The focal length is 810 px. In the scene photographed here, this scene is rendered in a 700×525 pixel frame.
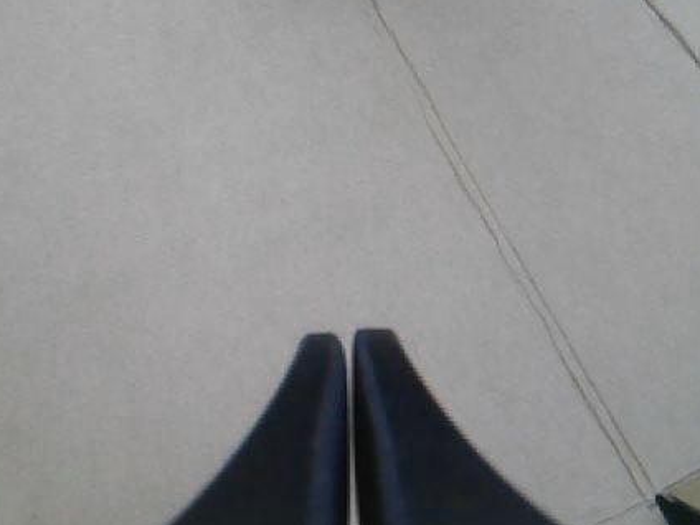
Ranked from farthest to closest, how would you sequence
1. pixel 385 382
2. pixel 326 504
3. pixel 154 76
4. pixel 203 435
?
pixel 154 76
pixel 203 435
pixel 385 382
pixel 326 504

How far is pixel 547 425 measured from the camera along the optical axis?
0.26 meters

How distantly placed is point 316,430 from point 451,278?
0.657 feet

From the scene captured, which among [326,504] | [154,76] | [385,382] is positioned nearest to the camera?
[326,504]

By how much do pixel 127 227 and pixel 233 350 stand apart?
0.06m

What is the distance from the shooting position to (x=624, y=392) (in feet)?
0.89

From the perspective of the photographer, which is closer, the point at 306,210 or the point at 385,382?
the point at 385,382

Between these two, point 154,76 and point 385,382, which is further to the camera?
point 154,76

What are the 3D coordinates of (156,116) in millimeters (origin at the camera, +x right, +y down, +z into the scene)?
(-75, -57, 312)

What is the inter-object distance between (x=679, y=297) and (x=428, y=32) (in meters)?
0.14

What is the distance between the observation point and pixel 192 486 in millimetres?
258

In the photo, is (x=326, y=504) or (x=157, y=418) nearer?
(x=326, y=504)

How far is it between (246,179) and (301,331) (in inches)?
2.42

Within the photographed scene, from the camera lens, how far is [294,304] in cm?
28.0

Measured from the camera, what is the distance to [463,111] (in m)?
0.32

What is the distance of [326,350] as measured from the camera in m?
0.12

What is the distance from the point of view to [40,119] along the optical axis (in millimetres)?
311

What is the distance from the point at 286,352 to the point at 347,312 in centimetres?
2.5

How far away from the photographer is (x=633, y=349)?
0.910 feet

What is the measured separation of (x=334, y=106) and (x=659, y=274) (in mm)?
134

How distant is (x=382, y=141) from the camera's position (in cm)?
31.1

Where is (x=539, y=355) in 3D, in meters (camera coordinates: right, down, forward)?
(0.062, 0.030, 0.275)

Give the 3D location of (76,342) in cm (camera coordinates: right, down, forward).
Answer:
(-9.1, 2.6, 27.5)
